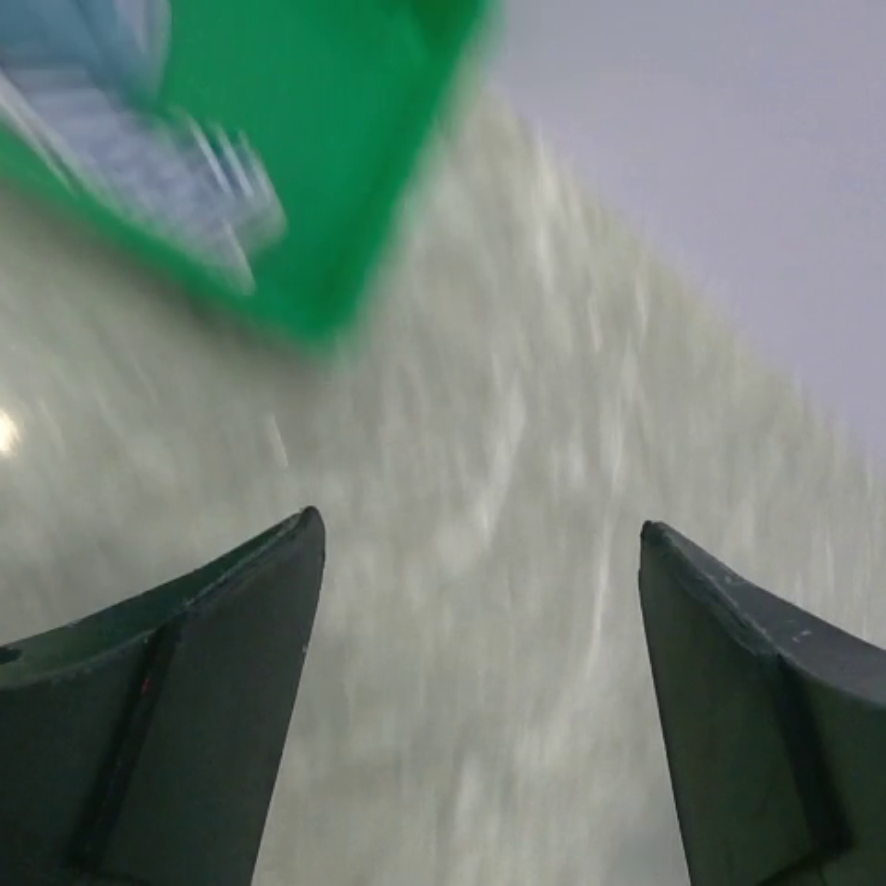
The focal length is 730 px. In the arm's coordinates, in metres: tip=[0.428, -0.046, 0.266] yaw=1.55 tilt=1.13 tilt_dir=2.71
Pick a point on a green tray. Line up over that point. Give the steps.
Green tray: at (333, 83)
Spot straight below the gripper: (158, 519)
Gap right in the image ≈ 0.071 m
Gap up in the image ≈ 0.241 m
Image right, in the arm's axes = (cos(yaw), sin(yaw)) = (cos(1.55), sin(1.55)) = (0.021, 1.000)
Image up, in the arm's axes = (-sin(yaw), cos(yaw)) = (-1.000, 0.021)
Move = gap right × image right + gap up × image up = 0.071 × (0.021, 1.000) + 0.241 × (-1.000, 0.021) = (-0.240, 0.076) m
Goal = tip + move = (0.428, -0.046) + (-0.240, 0.076) = (0.188, 0.030) m
Distance to move = √((-0.240)² + 0.076²) = 0.252 m
Lined up already (within 0.02 m)? 0.252 ≥ 0.02, so no
